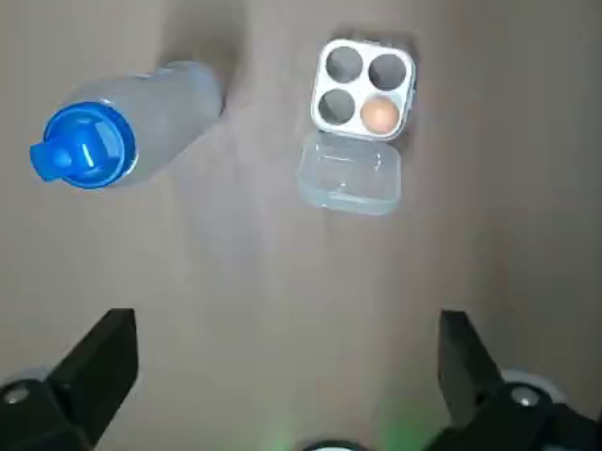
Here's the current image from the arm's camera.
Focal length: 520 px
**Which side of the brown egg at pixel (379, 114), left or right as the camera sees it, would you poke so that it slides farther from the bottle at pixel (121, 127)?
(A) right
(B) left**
B

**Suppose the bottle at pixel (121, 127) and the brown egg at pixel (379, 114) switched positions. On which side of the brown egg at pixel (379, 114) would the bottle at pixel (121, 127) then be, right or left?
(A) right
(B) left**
A

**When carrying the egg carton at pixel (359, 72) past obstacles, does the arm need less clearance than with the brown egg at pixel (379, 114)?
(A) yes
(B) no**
B

